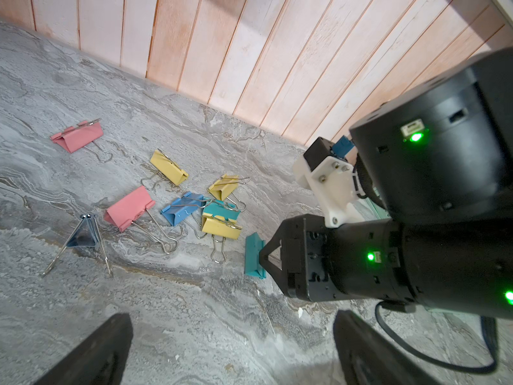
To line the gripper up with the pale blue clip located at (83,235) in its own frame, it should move 14.2 cm left and 3.6 cm down.
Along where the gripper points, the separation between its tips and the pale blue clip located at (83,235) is 10.6 cm.
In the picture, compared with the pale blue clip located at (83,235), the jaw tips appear lower.
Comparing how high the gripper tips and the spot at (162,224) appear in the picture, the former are lower.
